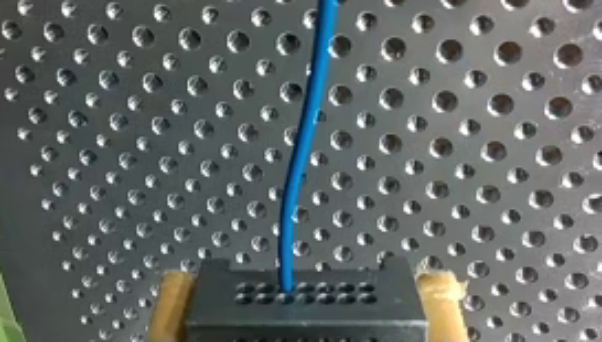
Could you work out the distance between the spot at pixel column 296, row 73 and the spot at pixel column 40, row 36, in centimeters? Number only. 11.0
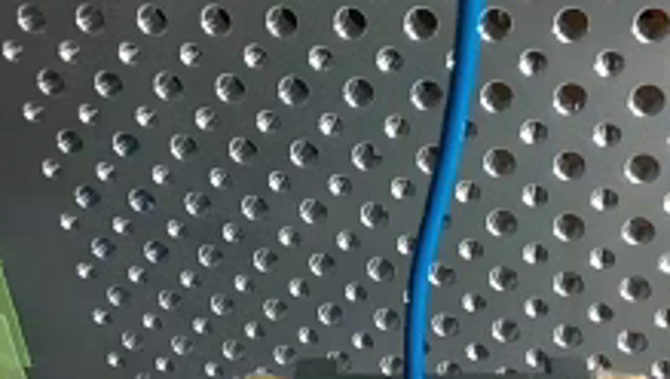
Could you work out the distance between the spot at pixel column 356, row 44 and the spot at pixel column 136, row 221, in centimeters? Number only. 10.6
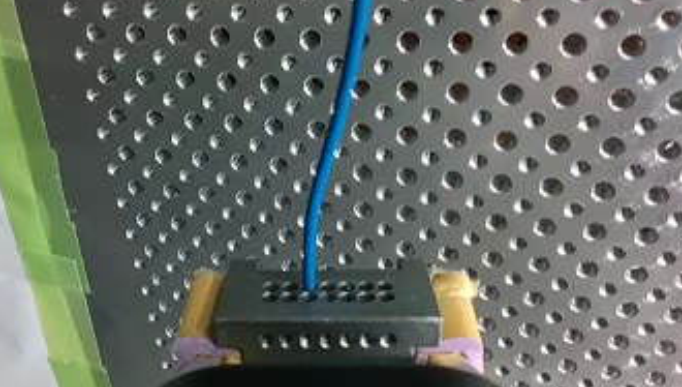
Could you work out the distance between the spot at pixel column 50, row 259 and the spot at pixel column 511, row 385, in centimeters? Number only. 27.1
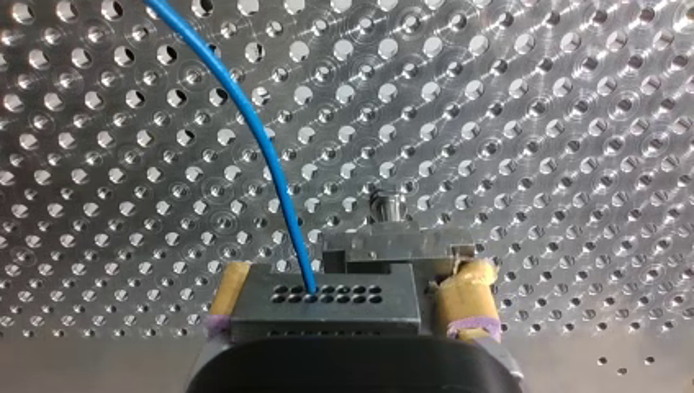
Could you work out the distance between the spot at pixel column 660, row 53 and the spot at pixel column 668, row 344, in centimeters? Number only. 18.5
